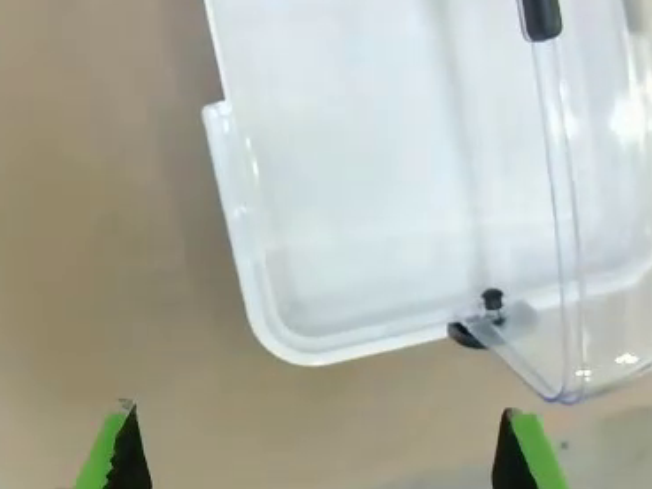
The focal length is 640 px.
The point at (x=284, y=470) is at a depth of 0.465m.
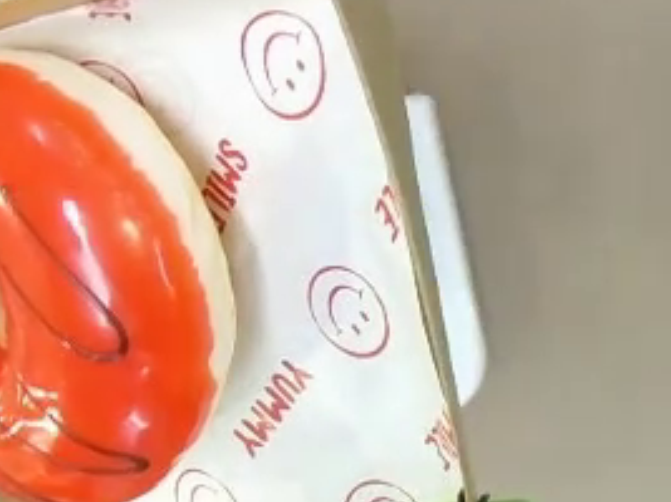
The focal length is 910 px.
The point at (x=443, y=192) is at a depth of 0.443m.
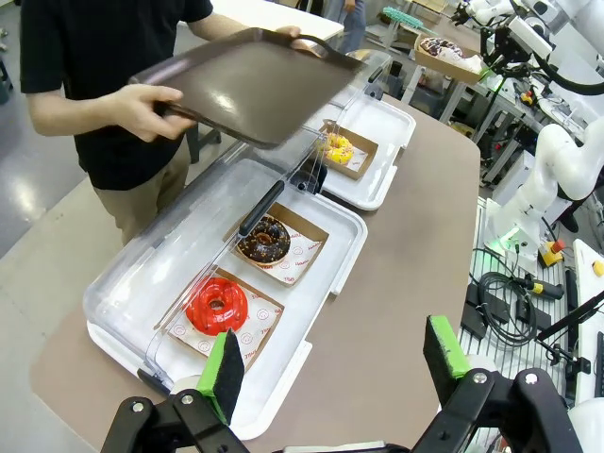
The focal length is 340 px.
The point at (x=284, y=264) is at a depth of 0.570m.
